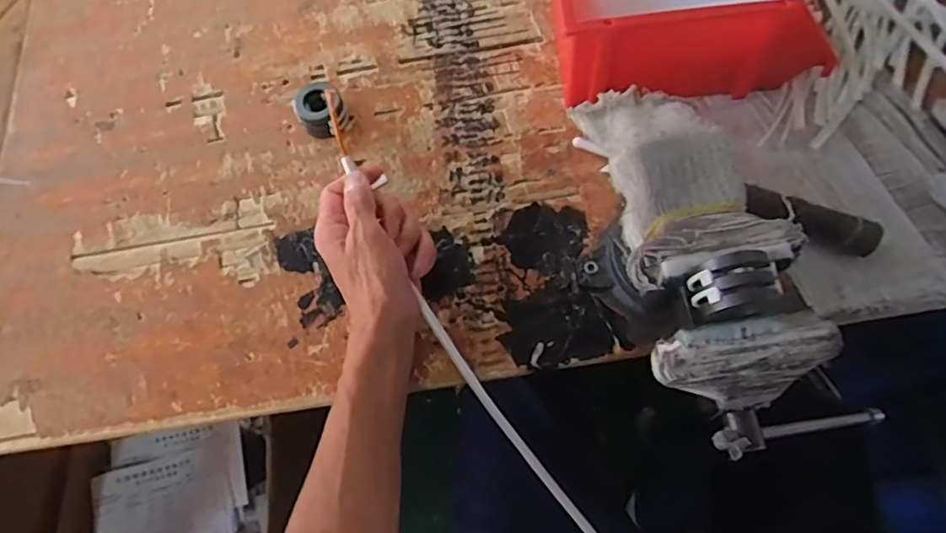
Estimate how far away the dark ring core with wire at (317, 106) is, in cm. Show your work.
Opposite edges: (304, 87), (333, 136)
True span: about 5.5 cm
Span in the image = sqrt((333 - 304)^2 + (136 - 87)^2) = 57 px
Focal length: about 600 px
Depth = focal length * true span / span in the image = 600 * 5.5 / 57 = 57.9 cm
